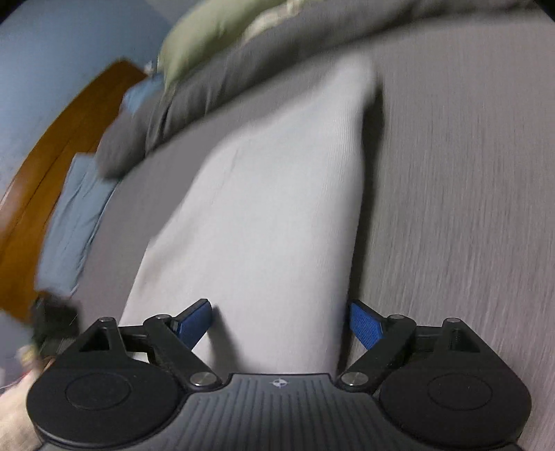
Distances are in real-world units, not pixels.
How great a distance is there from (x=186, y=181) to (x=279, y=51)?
1.028 feet

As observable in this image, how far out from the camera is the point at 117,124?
0.820m

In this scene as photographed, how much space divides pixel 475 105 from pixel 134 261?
0.599 meters

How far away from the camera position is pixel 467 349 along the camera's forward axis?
65 millimetres

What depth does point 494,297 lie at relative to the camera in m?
0.114

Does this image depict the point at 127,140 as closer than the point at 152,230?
No

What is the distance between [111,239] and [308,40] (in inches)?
29.10

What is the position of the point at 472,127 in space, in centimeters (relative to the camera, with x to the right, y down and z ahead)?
(17.7, -10.3, 16.7)

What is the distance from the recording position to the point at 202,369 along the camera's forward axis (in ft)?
0.201

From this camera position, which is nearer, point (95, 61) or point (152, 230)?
point (152, 230)

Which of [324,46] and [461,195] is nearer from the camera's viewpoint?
[461,195]

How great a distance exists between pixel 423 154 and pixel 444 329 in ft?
0.566

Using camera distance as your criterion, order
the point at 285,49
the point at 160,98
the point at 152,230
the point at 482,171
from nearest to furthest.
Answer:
1. the point at 482,171
2. the point at 285,49
3. the point at 152,230
4. the point at 160,98

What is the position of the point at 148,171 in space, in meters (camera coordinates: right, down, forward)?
(-0.406, -0.217, 0.718)

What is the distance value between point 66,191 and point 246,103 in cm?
116.9

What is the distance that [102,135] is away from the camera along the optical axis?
1209 millimetres

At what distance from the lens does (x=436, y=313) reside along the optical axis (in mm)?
136

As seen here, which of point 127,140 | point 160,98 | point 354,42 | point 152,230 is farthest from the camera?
point 127,140

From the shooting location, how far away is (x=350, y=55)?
0.345 m

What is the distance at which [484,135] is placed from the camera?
15.7cm

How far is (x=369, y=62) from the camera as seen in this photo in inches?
12.12

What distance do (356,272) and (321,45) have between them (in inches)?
15.96

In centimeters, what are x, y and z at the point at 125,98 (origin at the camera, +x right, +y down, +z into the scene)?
(-68.7, -63.9, 88.2)
